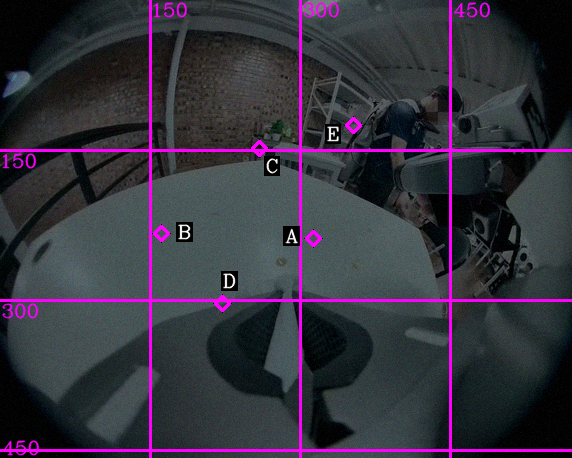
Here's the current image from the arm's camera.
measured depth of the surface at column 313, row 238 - 0.184 meters
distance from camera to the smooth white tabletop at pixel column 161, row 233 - 0.137 meters
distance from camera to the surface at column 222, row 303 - 0.096 meters
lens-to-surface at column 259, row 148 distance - 2.032 meters
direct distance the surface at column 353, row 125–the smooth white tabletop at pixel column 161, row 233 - 3.486 meters
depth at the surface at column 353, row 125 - 2.333 meters
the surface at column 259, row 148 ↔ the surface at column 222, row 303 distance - 2.385 meters
